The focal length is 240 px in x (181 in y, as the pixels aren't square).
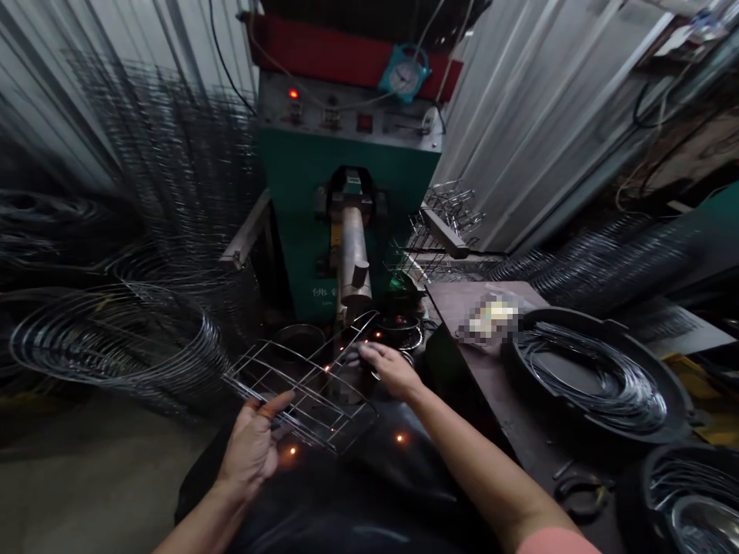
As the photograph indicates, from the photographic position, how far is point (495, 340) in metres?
0.652

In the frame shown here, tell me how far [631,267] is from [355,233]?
1.282m

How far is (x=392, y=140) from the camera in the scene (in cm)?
48.4

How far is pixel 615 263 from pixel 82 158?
7.005ft

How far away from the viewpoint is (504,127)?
1009 mm

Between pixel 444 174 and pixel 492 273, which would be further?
pixel 492 273

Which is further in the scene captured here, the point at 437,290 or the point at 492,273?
the point at 492,273

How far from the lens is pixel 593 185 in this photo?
4.148ft

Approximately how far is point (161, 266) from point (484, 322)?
0.936 metres

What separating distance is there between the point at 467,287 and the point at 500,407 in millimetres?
477

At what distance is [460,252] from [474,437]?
0.357 meters

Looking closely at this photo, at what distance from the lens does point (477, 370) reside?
1.938 ft

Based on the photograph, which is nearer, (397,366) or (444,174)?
(397,366)

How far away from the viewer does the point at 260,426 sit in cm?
28.0

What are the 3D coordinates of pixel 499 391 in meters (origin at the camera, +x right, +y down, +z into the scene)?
(0.306, 0.354, 0.549)

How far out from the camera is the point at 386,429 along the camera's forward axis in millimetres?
430

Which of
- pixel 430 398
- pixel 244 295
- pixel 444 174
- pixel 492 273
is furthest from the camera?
pixel 492 273

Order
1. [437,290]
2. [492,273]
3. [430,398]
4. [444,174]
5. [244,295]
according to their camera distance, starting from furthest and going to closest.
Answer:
[492,273]
[444,174]
[437,290]
[244,295]
[430,398]

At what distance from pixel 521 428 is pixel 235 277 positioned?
79.9 centimetres

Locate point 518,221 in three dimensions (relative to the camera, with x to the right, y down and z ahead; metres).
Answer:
(0.911, -0.451, 1.460)

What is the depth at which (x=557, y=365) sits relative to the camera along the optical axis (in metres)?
0.609

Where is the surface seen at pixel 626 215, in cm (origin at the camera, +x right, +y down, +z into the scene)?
(130.0, -41.0, 118.8)

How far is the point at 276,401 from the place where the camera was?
0.304 m
